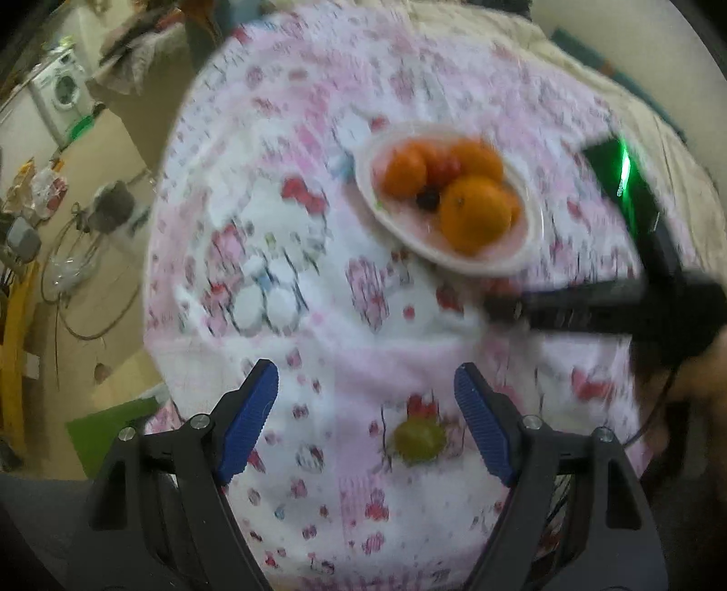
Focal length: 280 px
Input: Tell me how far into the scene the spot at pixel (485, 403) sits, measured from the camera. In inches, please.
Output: The depth is 3.3 inches.
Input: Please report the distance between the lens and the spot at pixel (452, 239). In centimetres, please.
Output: Around 22.1 centimetres.
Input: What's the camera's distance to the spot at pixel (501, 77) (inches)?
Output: About 15.3 inches from the camera.
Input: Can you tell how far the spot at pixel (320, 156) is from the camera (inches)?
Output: Somewhere near 9.7 inches.
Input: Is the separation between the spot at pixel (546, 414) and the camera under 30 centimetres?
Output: yes
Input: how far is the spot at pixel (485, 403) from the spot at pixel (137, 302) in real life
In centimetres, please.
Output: Close to 94.0 centimetres.
